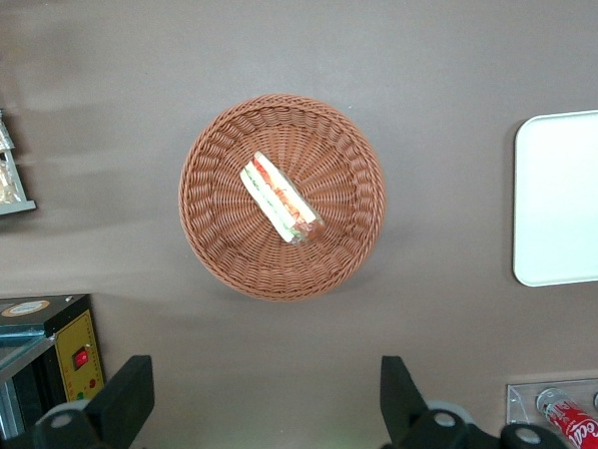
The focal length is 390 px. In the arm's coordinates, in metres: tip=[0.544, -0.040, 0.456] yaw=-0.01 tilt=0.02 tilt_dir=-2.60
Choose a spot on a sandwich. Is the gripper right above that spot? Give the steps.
Sandwich: at (281, 198)
Where the gripper would land: (293, 232)
Offset right in the picture ≈ -0.015 m
Offset up in the picture ≈ 0.041 m
Picture right, in the arm's axes = (cos(yaw), sin(yaw)) = (cos(-0.01), sin(-0.01)) = (1.000, -0.010)
Picture up, in the arm's axes = (-sin(yaw), cos(yaw)) = (0.010, 1.000)
Move = offset right × picture right + offset up × picture up = -0.015 × (1.000, -0.010) + 0.041 × (0.010, 1.000) = (-0.015, 0.041) m
New position = tip + move = (0.544, -0.040) + (-0.015, 0.041) = (0.529, 0.001) m
Length of the move = √((-0.015)² + 0.041²) = 0.044 m
Lined up (within 0.02 m)? 0.044 ≥ 0.02, so no
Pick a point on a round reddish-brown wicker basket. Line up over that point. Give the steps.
Round reddish-brown wicker basket: at (216, 253)
Where the gripper would land: (293, 232)
Offset right in the picture ≈ -0.120 m
Offset up in the picture ≈ -0.045 m
Picture right, in the arm's axes = (cos(yaw), sin(yaw)) = (cos(-0.01), sin(-0.01)) = (1.000, -0.010)
Picture up, in the arm's axes = (-sin(yaw), cos(yaw)) = (0.010, 1.000)
Move = offset right × picture right + offset up × picture up = -0.120 × (1.000, -0.010) + (-0.045) × (0.010, 1.000) = (-0.120, -0.044) m
New position = tip + move = (0.544, -0.040) + (-0.120, -0.044) = (0.424, -0.084) m
Length of the move = √((-0.120)² + (-0.044)²) = 0.128 m
Lined up before moving (within 0.02 m)? 0.128 ≥ 0.02, so no
